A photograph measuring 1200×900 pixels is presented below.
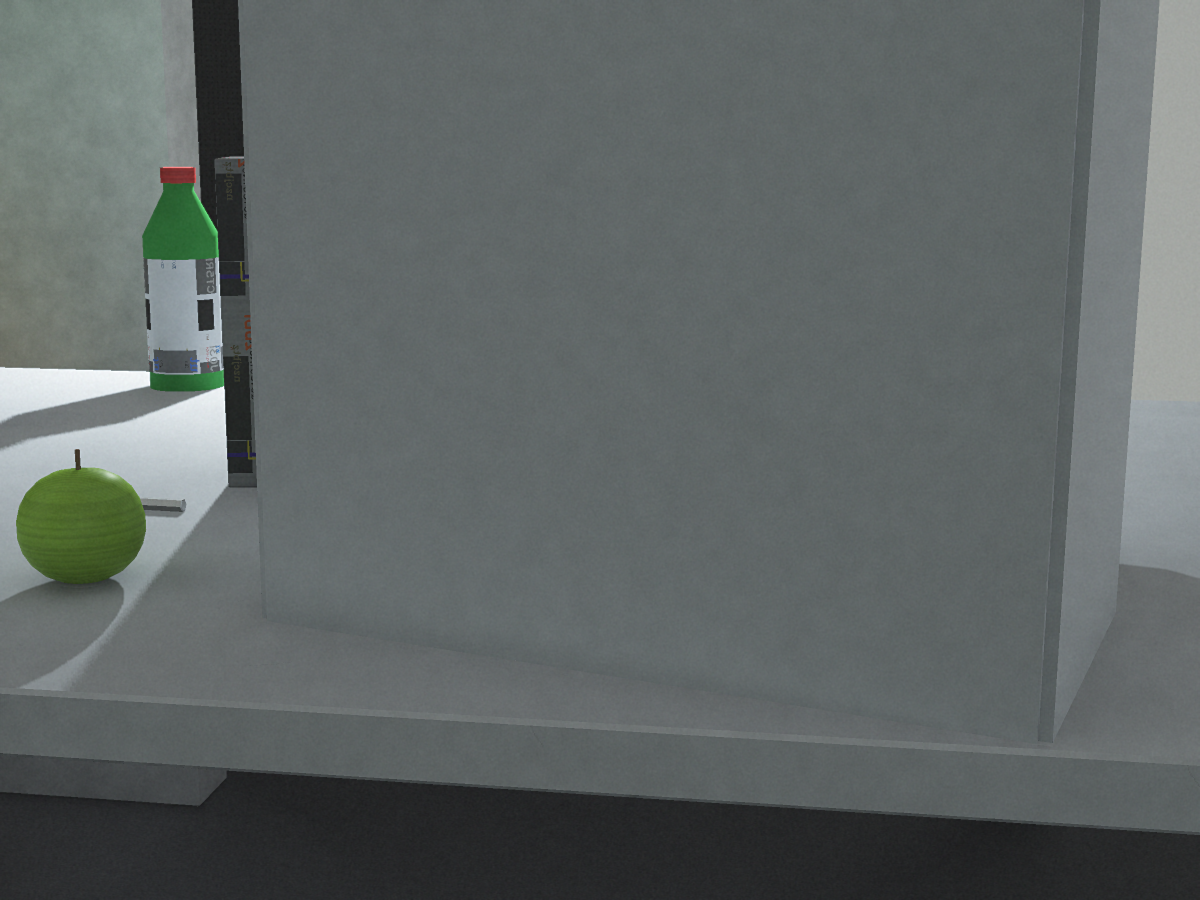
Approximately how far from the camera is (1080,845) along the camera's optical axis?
2.488 meters

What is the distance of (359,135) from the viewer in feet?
2.216

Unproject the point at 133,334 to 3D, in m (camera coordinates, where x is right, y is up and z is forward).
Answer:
(-0.723, 0.179, 2.465)

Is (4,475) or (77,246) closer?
(4,475)

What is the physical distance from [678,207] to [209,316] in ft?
2.786

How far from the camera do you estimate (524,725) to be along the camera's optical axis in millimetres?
621

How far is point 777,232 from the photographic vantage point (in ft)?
1.987

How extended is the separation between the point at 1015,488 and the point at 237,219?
1.873 feet

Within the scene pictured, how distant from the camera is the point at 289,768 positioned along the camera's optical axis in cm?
64.0

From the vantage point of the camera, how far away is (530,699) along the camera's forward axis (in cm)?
64.3

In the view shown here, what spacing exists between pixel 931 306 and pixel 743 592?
0.138 meters

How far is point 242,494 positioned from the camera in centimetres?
99.9

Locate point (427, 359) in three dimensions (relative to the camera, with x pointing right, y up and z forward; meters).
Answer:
(-0.074, 0.039, 0.681)

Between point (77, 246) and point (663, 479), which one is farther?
point (77, 246)

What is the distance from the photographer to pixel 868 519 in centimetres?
61.1

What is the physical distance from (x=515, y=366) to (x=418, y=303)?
52mm

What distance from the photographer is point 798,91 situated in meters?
0.593

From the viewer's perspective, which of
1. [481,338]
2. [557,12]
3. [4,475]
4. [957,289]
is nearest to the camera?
[957,289]

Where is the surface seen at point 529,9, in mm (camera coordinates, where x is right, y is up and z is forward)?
(-28, 175, 632)

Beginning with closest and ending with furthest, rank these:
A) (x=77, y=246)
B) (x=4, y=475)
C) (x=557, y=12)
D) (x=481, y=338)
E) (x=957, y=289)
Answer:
1. (x=957, y=289)
2. (x=557, y=12)
3. (x=481, y=338)
4. (x=4, y=475)
5. (x=77, y=246)

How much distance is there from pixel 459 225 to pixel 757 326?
0.136 m

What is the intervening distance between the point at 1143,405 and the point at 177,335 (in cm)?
82.5

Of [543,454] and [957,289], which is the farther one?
[543,454]
